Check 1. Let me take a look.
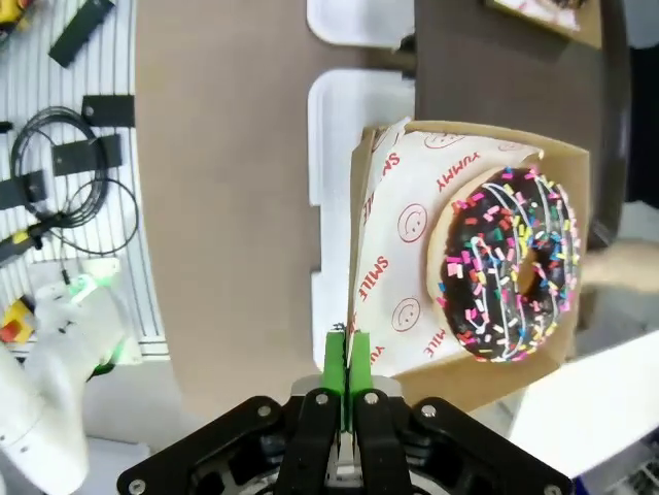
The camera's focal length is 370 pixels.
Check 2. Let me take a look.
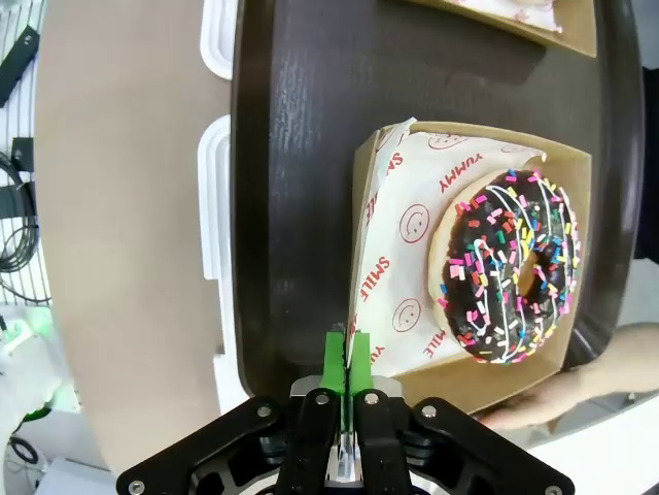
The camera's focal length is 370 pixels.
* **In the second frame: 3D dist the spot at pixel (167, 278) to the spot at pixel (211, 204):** 115 mm
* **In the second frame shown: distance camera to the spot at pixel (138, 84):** 364 mm
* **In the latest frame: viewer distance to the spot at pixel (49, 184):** 376 mm
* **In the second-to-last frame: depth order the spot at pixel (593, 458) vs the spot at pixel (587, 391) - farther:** the spot at pixel (593, 458)
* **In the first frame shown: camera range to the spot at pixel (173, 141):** 470 mm
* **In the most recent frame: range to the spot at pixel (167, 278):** 427 mm
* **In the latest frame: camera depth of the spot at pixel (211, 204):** 387 mm
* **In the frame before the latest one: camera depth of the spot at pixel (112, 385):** 1530 mm
